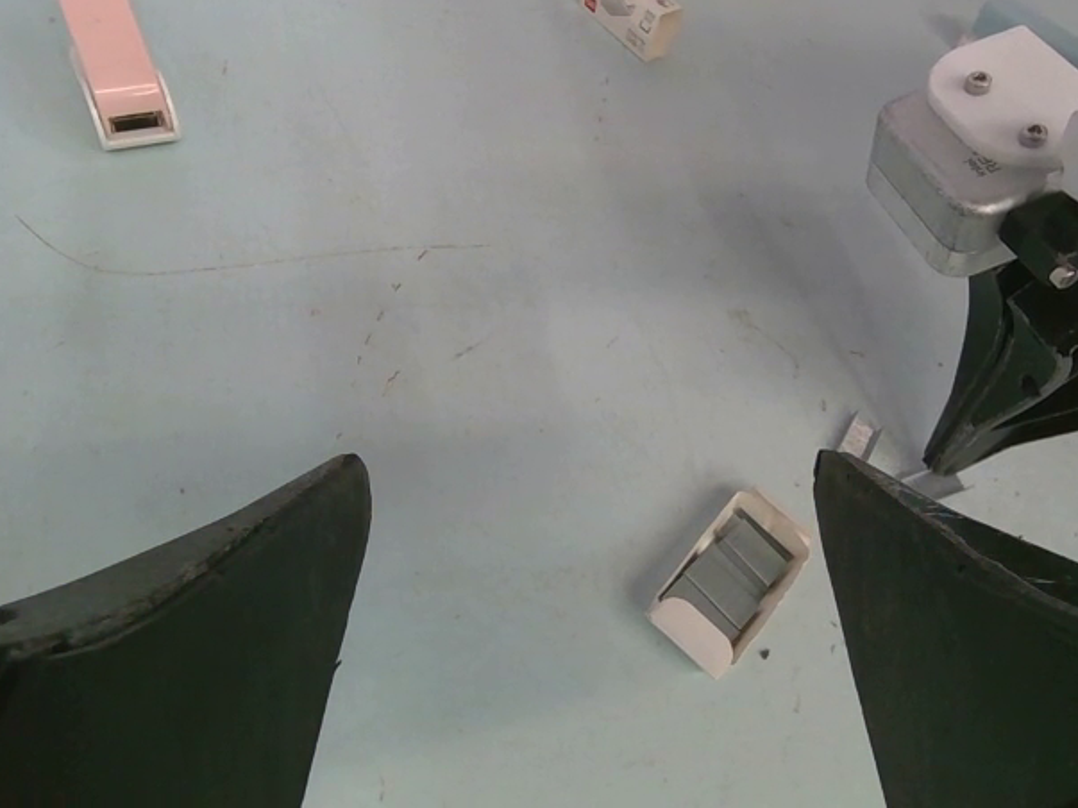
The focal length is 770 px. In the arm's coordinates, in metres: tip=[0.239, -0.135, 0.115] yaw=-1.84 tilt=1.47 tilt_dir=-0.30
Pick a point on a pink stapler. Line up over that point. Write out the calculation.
Pink stapler: pixel (124, 88)
Spot straight below the gripper: (500, 629)
Gap right in the image: about -0.153 m
Gap up in the image: about 0.171 m
Image right, in the arm's axes = (cos(yaw), sin(yaw)) = (cos(-1.84), sin(-1.84)) = (-0.266, -0.964)
Image up, in the arm's axes = (-sin(yaw), cos(yaw)) = (0.964, -0.266)
Move = gap right * image right + gap up * image up = -0.153 * (-0.266, -0.964) + 0.171 * (0.964, -0.266) = (0.206, 0.102) m
Goal = tip + move = (0.239, -0.135) + (0.206, 0.102) = (0.445, -0.033) m
Length of the move = sqrt(0.206^2 + 0.102^2) = 0.230 m
Lined up already (within 0.02 m)? 0.230 >= 0.02, so no
